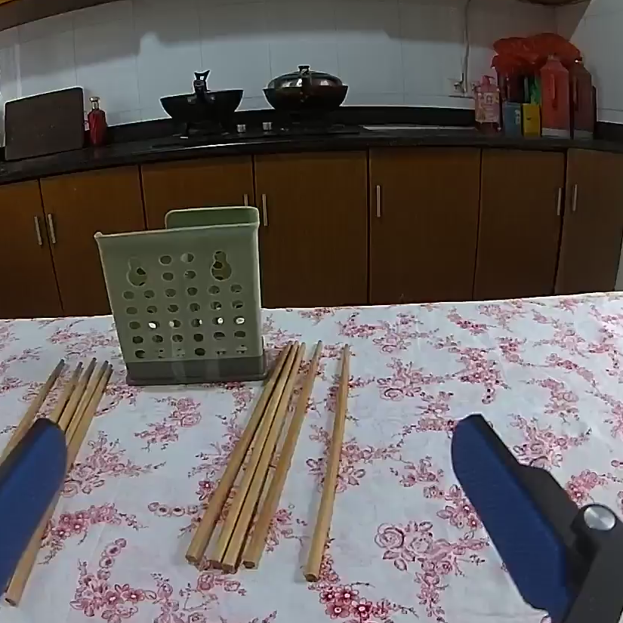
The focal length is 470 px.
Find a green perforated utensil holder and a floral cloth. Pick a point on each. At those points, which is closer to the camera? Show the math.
Green perforated utensil holder: pixel (187, 299), depth: about 38.3 cm
Floral cloth: pixel (602, 405), depth: about 31.8 cm
Comparison: 31.8 < 38.3
Closer: floral cloth
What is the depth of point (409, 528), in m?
0.24
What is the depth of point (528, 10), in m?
1.70
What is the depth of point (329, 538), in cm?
24.4
